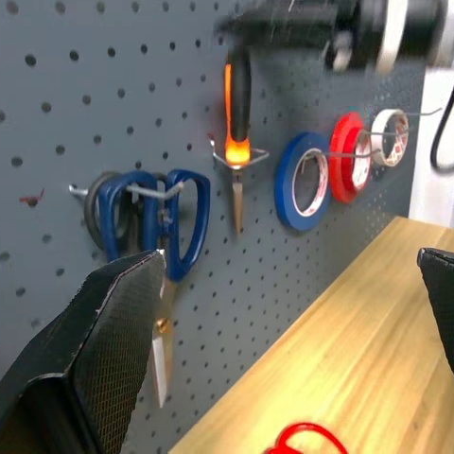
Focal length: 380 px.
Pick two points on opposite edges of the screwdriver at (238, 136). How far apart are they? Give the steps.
Real size ≈ 15.9 cm
Edge pixels: (238, 47), (238, 234)
Apparent size = 234 − 47 = 187 px
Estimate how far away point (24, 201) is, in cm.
20.8
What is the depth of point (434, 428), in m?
0.359
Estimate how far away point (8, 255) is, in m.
0.210
